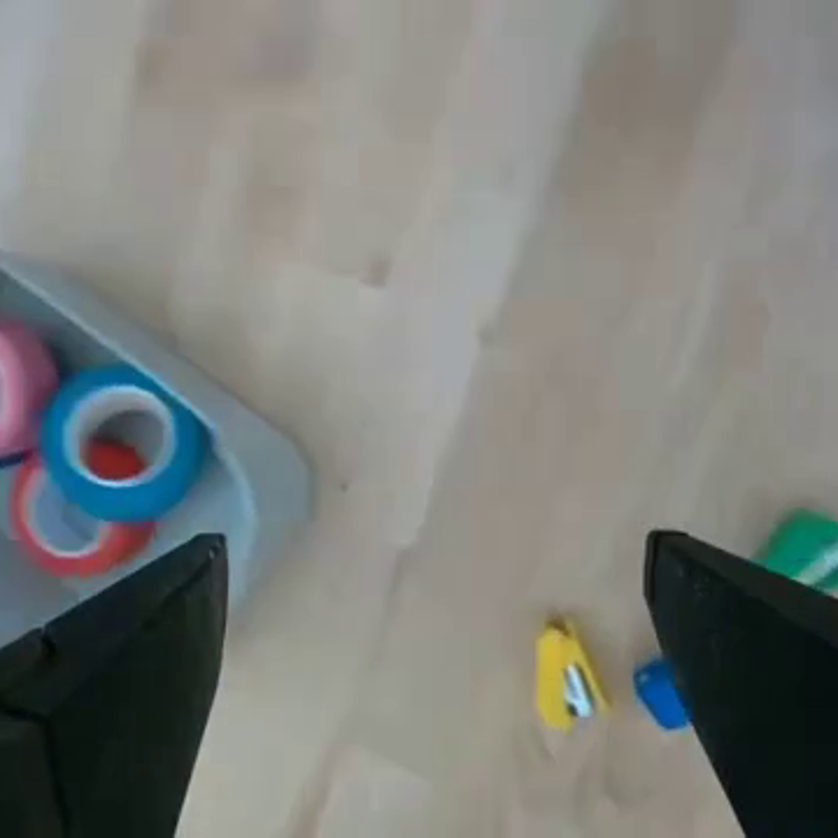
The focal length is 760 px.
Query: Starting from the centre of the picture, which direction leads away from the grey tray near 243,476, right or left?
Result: right
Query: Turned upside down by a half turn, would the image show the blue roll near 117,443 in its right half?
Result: yes
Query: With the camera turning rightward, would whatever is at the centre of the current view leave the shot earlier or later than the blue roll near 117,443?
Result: later
